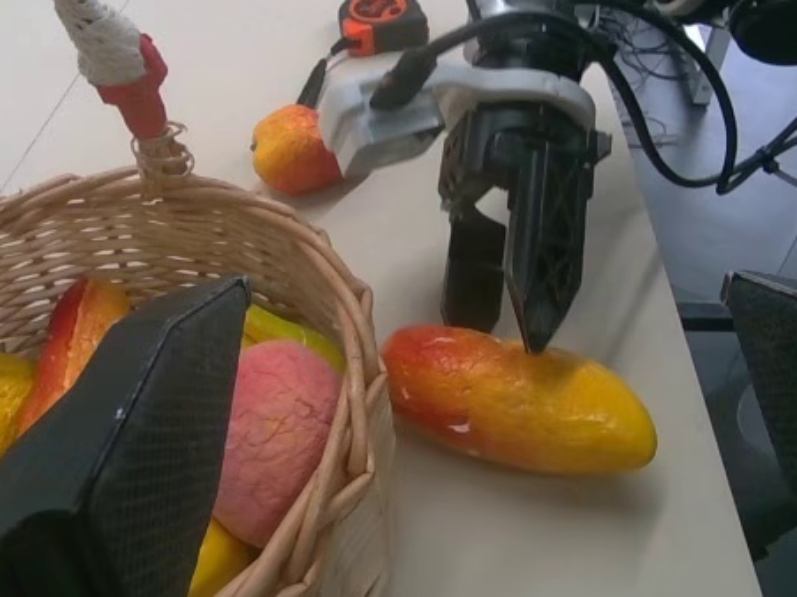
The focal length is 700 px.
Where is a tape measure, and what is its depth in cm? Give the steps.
Position in the image: (382, 22)
Edges: (340, 28), (423, 13)
Span in the image = √((423 − 340)² + (28 − 13)²) = 84 px
Physical span ≈ 6.3 cm
Distance = focal length × physical span ÷ span in the image = 700 × 6.3 ÷ 84 = 52.5 cm
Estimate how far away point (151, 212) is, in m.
0.294
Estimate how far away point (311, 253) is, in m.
0.267
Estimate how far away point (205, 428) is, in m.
0.081
